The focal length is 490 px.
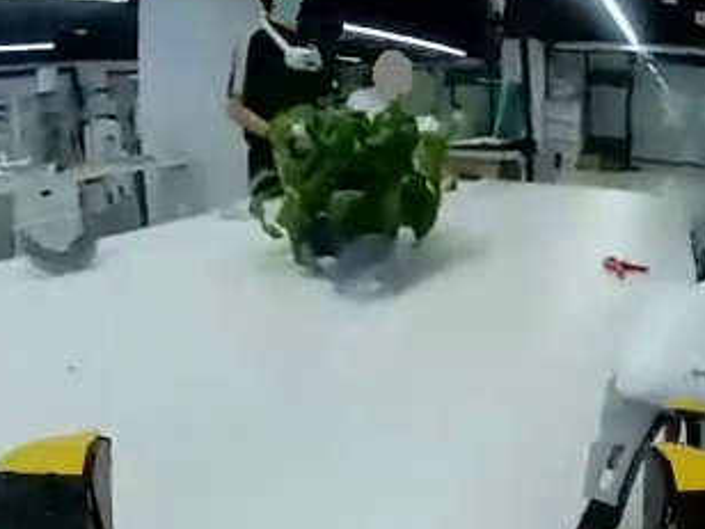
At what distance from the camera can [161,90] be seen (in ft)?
10.273

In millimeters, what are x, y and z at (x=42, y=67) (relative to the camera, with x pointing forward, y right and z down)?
(3424, -2838, -1655)

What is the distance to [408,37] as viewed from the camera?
13.519 feet

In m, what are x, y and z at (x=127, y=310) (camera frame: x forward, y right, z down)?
(0.665, -0.336, 0.075)

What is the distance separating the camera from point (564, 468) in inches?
13.12

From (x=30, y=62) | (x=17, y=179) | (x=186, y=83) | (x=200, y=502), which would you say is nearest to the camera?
(x=200, y=502)

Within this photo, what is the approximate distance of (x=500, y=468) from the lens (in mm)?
346

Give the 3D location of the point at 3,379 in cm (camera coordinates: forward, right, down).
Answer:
(45.3, -41.4, 14.9)

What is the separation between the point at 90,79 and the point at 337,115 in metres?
3.989

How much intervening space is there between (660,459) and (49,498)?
138mm

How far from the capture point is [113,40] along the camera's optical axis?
3762mm

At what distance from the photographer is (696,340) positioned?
0.170 meters

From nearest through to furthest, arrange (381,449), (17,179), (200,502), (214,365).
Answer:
(200,502) → (381,449) → (214,365) → (17,179)

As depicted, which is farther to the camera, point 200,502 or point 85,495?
point 200,502

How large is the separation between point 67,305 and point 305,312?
1.277 feet

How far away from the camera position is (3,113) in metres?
3.322

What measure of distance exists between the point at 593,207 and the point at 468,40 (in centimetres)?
351.9

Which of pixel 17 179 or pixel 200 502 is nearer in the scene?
pixel 200 502

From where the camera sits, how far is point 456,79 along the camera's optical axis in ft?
14.364

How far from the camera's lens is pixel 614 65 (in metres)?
3.905

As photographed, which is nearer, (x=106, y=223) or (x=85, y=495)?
(x=85, y=495)

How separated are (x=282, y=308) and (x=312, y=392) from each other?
0.725 ft

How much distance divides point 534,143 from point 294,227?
4.599 feet
